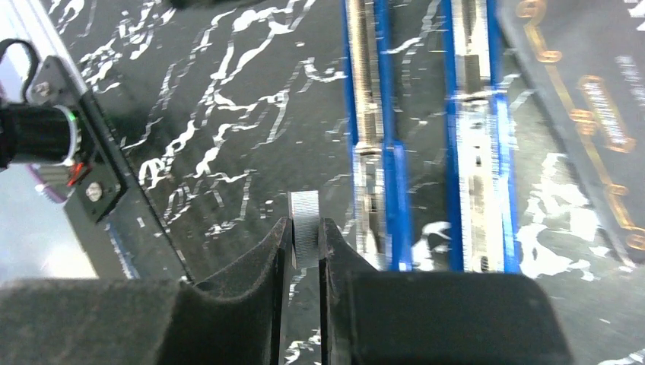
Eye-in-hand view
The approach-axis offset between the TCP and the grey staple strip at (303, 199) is 11mm.
